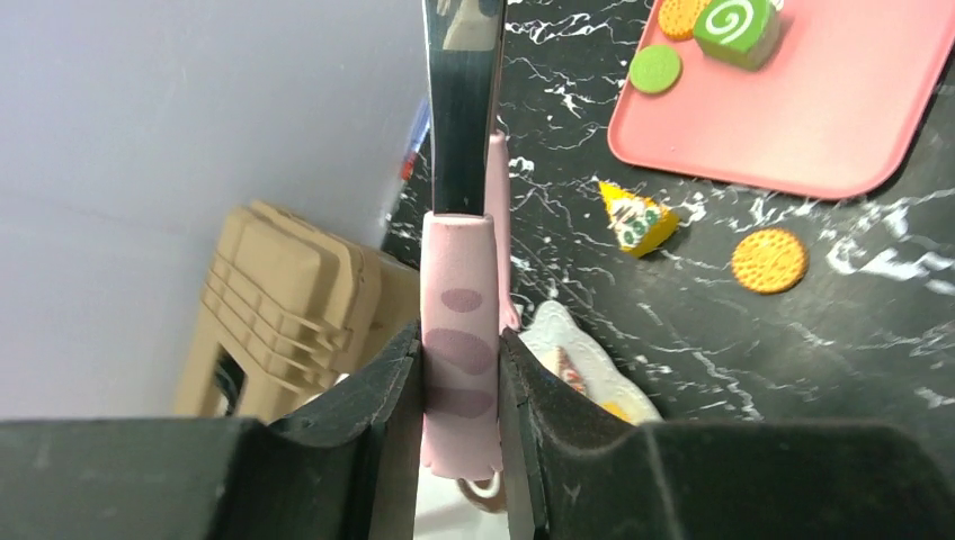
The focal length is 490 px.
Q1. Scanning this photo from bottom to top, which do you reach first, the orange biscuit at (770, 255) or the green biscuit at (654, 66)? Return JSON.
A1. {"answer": "the orange biscuit"}

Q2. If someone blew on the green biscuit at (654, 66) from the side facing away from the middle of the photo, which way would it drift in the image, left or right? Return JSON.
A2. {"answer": "left"}

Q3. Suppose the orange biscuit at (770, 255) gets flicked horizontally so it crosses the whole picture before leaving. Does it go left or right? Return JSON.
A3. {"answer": "left"}

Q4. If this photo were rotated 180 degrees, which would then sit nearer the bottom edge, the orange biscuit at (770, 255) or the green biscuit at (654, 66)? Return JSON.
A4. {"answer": "the green biscuit"}

